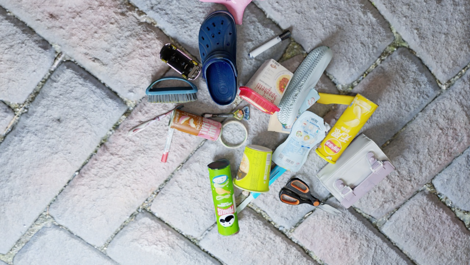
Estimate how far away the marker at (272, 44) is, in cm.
93.3
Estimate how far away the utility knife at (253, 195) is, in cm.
106.9
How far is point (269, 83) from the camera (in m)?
0.87
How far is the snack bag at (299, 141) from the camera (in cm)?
100.3
